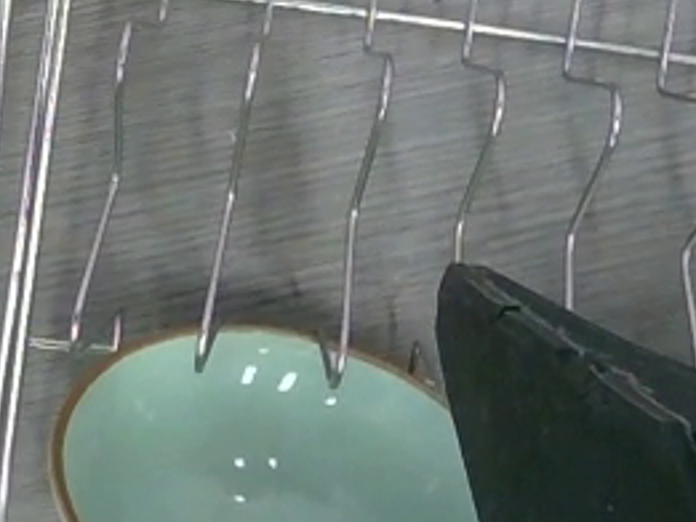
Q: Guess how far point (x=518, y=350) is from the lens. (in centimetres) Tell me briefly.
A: About 12.7 centimeters.
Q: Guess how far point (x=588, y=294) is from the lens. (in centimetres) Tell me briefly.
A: About 35.6 centimeters.
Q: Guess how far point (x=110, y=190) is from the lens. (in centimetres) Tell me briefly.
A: About 32.1 centimeters.
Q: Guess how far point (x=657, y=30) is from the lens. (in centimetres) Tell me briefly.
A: About 34.6 centimeters.
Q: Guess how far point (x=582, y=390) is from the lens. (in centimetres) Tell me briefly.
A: About 11.0 centimeters.
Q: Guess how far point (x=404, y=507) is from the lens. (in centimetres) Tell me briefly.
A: About 28.5 centimeters.
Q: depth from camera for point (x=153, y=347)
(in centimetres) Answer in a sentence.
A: It's about 28.5 centimeters away.
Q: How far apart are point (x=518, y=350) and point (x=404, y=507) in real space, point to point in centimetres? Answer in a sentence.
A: The distance is about 16.7 centimeters.
